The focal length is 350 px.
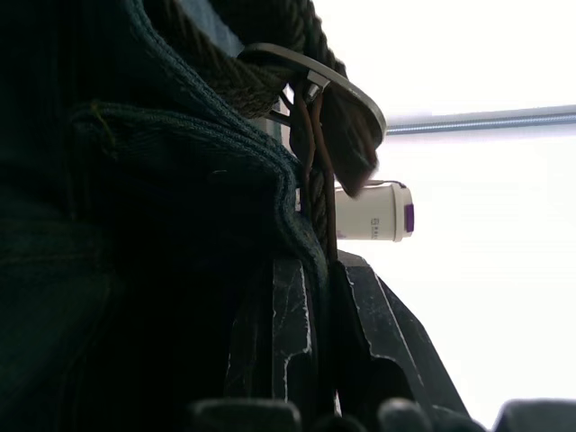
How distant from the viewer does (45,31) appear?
8.4cm

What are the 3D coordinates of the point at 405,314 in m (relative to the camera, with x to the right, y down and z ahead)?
(0.022, 0.019, 0.068)

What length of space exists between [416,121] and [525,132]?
0.236 metres

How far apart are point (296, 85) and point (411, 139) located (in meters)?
0.806

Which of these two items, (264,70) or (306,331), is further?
(264,70)

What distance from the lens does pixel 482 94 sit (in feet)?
2.669

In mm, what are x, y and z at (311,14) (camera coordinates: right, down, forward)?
(7, -65, 113)

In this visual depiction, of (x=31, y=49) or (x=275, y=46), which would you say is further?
(x=275, y=46)

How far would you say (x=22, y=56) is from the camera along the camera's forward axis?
0.084 m

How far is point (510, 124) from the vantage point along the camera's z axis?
2.609ft

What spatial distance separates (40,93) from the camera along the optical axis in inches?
3.32

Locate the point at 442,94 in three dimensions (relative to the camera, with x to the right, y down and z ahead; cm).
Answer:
(36.5, -28.7, 83.9)

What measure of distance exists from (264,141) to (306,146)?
0.018 metres

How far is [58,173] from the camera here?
8.7 centimetres

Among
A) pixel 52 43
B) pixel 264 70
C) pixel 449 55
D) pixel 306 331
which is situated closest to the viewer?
pixel 306 331

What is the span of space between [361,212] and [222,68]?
0.435 m

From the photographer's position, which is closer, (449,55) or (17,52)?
(17,52)

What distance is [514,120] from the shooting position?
2.600 feet

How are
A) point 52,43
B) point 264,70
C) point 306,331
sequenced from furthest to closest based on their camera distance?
point 264,70
point 52,43
point 306,331

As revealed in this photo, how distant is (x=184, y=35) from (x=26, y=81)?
0.039 meters

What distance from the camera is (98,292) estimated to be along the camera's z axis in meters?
0.092

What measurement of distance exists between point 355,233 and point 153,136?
45.8 cm

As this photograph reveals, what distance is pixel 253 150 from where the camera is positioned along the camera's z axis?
0.079 m
